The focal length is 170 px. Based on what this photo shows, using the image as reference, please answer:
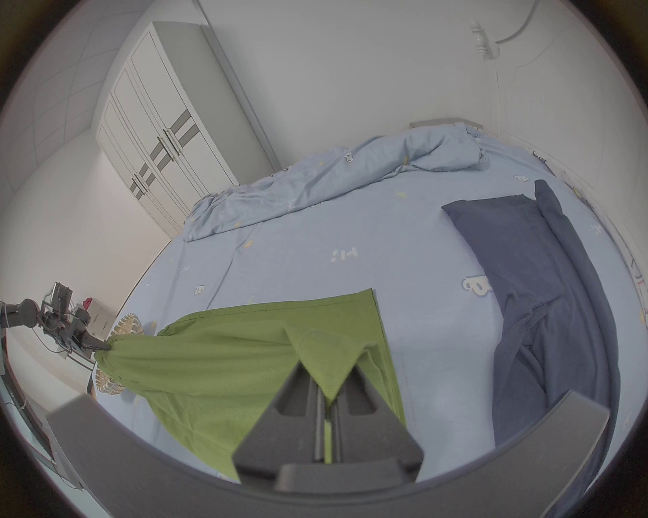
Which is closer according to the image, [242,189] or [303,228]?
[303,228]

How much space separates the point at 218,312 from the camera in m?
0.324

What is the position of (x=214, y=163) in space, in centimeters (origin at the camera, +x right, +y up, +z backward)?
(-75.2, 66.8, -100.2)

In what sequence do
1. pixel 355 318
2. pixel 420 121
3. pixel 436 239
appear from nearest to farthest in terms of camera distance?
pixel 355 318
pixel 436 239
pixel 420 121

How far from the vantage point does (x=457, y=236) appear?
0.255 metres

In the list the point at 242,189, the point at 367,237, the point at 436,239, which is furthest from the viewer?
the point at 242,189

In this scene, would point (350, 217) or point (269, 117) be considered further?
point (269, 117)

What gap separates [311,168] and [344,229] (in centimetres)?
35.9

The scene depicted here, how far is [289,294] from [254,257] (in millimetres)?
181

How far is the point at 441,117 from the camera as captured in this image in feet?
2.965

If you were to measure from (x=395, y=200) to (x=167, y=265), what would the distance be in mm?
998

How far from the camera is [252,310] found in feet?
0.983

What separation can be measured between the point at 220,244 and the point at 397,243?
0.571m

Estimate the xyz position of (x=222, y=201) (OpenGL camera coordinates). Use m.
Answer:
(-0.543, 0.312, -0.837)

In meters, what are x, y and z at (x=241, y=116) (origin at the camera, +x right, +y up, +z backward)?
(-0.661, 1.161, -1.090)

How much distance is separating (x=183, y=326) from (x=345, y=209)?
1.601 ft

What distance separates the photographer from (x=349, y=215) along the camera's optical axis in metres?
0.408

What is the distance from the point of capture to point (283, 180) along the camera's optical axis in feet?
2.031

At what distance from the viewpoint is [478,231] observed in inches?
8.62

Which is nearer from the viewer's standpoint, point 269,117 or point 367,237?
point 367,237

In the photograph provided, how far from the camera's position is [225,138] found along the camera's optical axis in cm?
96.8

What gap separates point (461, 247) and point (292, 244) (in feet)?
1.116

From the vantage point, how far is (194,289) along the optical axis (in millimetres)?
433
